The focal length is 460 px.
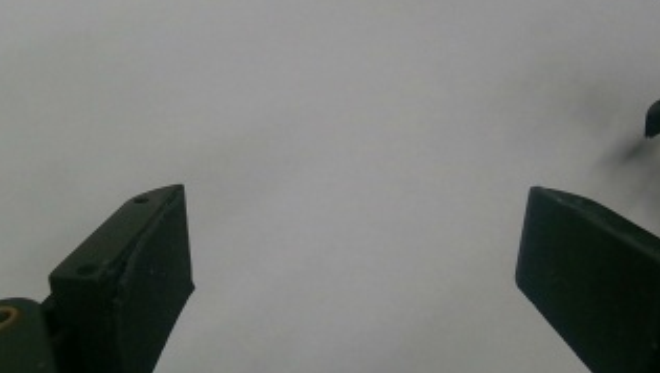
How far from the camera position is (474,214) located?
0.851 feet

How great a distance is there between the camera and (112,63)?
0.220 meters

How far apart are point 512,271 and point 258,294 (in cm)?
14.2

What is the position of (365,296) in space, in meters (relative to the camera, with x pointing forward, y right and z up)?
(0.216, 0.017, -0.053)

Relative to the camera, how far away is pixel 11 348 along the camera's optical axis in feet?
0.183

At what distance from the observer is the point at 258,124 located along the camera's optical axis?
0.770ft

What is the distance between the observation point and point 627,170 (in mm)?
323

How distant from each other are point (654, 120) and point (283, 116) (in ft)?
0.778

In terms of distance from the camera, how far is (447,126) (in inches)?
11.03

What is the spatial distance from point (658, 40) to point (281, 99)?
13.99 inches

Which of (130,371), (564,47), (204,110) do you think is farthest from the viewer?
(564,47)

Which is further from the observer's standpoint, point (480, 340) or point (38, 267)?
point (480, 340)

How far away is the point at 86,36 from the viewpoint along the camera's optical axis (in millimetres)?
221

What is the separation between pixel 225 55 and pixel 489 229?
0.175 meters

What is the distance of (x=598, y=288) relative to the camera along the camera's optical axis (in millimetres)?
83

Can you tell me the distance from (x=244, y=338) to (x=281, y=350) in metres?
0.017

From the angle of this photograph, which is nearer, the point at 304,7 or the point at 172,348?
the point at 172,348

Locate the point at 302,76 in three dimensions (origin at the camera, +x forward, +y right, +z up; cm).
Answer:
(25.8, -1.6, 6.2)

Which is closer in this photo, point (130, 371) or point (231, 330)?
point (130, 371)

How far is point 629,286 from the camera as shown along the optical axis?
7.7 cm

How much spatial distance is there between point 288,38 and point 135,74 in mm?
89

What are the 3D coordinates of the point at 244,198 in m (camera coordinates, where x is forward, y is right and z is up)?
(0.215, -0.041, -0.006)

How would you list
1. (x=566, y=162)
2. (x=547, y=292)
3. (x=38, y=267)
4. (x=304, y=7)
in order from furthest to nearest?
(x=566, y=162) → (x=304, y=7) → (x=38, y=267) → (x=547, y=292)
